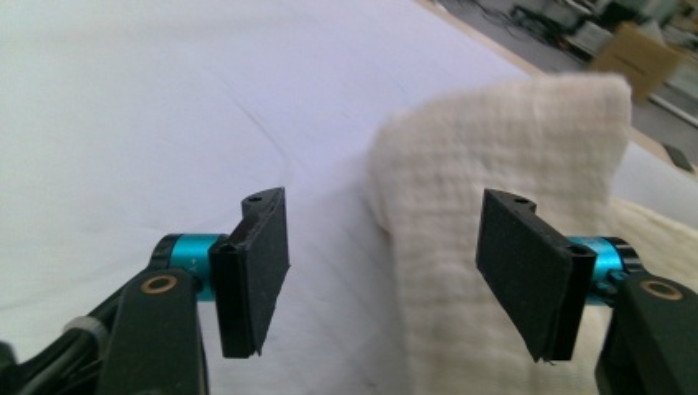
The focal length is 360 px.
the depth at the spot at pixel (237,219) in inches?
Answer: 6.4 inches
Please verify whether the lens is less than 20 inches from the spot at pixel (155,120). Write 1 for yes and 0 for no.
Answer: 1
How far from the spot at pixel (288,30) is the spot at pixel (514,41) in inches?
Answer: 114.9 inches
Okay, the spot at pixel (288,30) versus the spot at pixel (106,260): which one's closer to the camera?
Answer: The spot at pixel (106,260)
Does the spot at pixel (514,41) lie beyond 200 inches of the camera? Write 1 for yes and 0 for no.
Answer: 0
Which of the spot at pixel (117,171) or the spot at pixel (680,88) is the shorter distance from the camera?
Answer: The spot at pixel (117,171)
